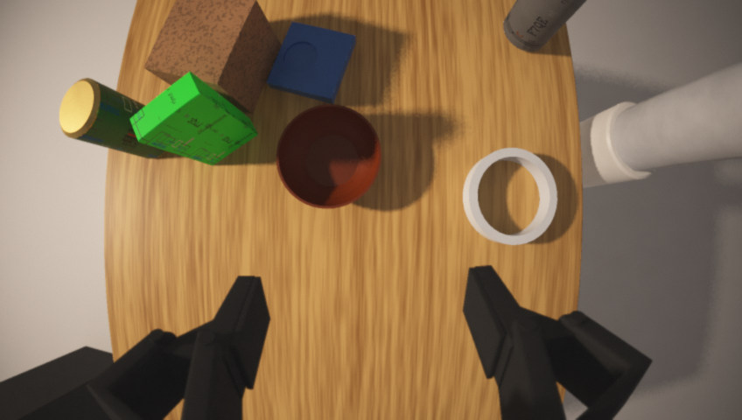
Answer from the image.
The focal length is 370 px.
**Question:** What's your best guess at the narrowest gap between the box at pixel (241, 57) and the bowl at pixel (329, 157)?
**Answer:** ~0.052 meters

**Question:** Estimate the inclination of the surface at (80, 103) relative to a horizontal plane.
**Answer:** ~0 degrees

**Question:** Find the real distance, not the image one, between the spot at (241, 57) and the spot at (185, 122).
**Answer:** ~0.085 meters

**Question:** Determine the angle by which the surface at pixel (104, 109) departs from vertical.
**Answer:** ~0 degrees

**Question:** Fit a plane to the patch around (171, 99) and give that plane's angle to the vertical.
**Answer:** ~90 degrees

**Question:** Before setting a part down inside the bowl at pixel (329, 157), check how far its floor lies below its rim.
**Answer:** ~0.030 meters

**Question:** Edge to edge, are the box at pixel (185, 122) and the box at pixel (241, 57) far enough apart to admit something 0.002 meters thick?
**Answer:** yes

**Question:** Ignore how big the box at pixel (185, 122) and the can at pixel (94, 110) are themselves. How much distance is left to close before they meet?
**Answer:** ~0.043 meters

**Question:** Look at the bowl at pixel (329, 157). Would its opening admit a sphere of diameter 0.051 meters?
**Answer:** yes

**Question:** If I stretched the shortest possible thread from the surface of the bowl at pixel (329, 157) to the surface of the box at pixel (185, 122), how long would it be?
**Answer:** ~0.035 meters

